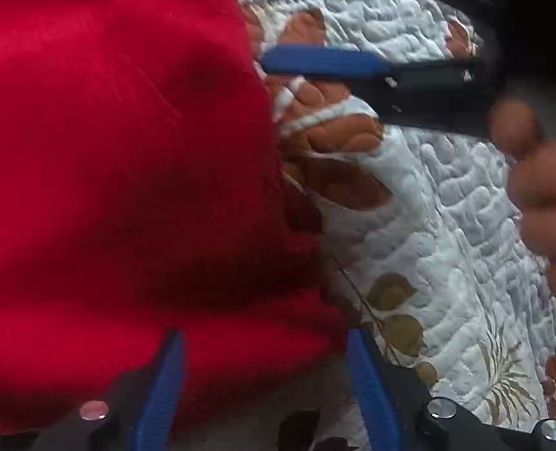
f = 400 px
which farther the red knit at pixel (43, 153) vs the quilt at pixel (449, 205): quilt
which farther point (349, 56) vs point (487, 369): point (487, 369)
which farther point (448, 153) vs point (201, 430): point (448, 153)
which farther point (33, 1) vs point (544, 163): point (33, 1)
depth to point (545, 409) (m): 0.270
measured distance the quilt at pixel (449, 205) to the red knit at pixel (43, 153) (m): 0.241
